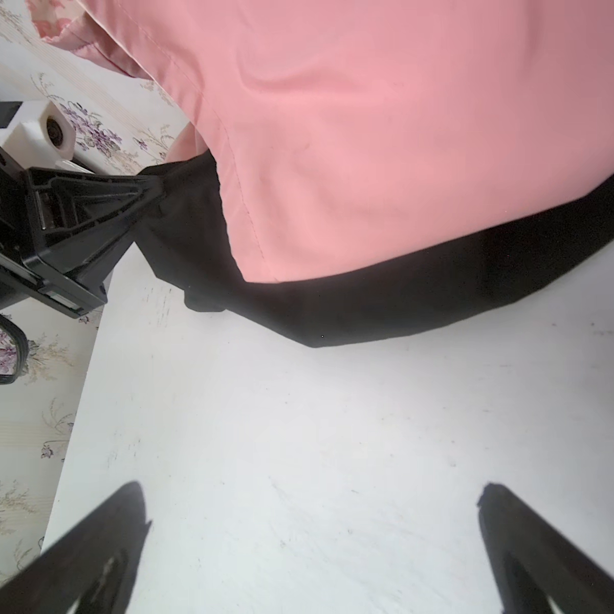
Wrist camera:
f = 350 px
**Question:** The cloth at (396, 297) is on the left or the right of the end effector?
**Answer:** right

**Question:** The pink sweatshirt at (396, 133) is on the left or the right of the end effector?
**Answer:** right

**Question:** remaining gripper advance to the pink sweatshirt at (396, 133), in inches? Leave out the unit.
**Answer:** 4.6

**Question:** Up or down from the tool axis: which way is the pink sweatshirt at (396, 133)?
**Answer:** up

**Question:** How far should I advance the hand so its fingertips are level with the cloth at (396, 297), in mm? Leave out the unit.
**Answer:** 99

